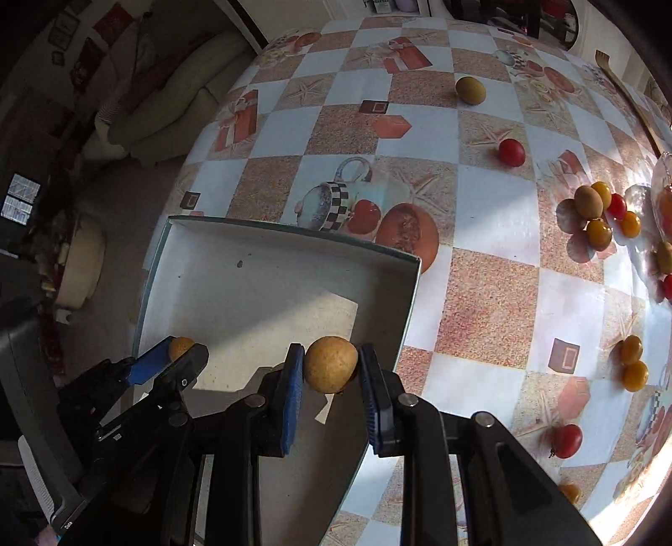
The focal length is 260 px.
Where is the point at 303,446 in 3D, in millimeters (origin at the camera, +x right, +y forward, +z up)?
(-18, 151, -109)

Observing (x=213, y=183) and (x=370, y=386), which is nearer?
(x=370, y=386)

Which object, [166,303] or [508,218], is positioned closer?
[508,218]

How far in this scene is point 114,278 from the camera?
4.164 feet

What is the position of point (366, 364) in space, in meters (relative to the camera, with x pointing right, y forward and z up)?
(0.015, 0.101, -0.031)

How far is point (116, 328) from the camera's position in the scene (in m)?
1.176

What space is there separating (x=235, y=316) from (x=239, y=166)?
14.7cm

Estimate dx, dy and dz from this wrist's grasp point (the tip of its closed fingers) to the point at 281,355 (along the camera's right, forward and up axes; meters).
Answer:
(-0.034, 0.040, -0.010)

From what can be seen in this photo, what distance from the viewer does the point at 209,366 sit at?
18.6 centimetres

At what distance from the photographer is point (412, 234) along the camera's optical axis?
0.521 feet

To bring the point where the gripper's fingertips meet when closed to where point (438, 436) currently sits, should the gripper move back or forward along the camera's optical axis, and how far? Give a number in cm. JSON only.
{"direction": "back", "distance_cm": 7.2}

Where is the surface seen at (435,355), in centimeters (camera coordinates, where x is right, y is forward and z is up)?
(6.3, 14.0, -4.1)

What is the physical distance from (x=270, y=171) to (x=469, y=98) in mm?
190

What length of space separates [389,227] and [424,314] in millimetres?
61

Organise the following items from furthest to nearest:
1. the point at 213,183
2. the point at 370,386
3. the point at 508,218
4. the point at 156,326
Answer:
the point at 213,183
the point at 156,326
the point at 508,218
the point at 370,386

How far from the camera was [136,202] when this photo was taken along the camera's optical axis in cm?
133.5

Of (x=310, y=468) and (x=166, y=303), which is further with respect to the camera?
(x=166, y=303)

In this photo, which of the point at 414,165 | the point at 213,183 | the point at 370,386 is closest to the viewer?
the point at 370,386

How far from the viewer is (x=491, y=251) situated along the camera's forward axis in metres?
0.139

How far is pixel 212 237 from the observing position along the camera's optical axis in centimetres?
20.9

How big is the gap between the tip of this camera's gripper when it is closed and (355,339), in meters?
0.030

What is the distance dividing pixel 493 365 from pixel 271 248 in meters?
0.170

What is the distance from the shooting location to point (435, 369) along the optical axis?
0.455 feet

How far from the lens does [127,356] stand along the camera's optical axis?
233mm

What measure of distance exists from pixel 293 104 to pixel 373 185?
0.484 feet

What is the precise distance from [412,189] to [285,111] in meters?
0.167

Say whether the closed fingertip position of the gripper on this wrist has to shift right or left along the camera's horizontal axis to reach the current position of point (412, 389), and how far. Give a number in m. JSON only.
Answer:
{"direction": "right", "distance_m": 0.048}
